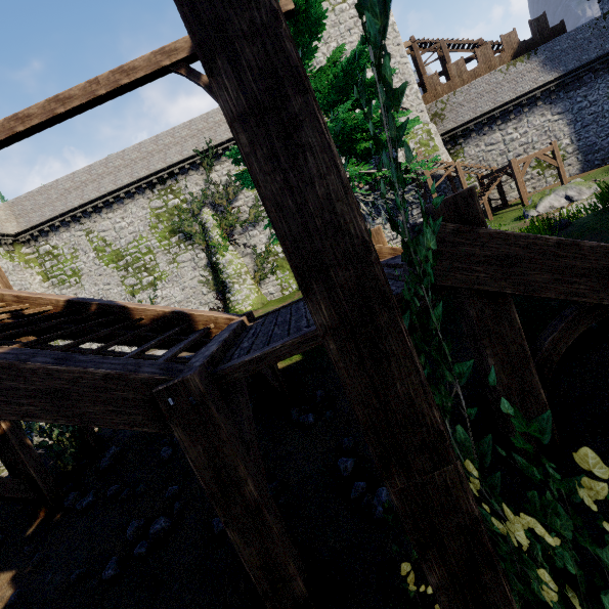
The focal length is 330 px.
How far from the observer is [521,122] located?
26187 mm

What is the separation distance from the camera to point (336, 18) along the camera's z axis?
24038mm

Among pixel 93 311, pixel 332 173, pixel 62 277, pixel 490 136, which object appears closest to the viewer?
pixel 332 173

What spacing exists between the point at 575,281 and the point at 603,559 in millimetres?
2316

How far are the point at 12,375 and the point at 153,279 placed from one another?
28588 mm

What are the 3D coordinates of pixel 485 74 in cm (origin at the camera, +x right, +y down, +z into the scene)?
(1445, -1830, 2609)

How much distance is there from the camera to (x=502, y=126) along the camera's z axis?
87.1 ft

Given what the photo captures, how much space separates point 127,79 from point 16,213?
1160 inches

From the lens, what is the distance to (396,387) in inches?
53.6

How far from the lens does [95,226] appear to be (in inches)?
1115

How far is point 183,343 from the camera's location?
4.50 metres

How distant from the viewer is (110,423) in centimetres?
281

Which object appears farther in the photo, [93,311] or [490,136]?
[490,136]

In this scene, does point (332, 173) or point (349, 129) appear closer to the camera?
point (332, 173)

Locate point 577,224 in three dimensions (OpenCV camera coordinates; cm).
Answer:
(505, -147, 599)

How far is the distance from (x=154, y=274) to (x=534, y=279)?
99.6ft

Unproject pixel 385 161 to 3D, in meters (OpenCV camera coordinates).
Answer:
(0.27, -0.48, 1.09)

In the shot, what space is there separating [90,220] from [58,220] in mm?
2377

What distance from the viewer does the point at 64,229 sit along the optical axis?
28.3 metres

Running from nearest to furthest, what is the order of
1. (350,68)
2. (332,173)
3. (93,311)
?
(332,173) → (93,311) → (350,68)

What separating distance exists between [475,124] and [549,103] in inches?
211

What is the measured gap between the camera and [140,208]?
28239 millimetres

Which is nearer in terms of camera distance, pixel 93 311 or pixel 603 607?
pixel 603 607
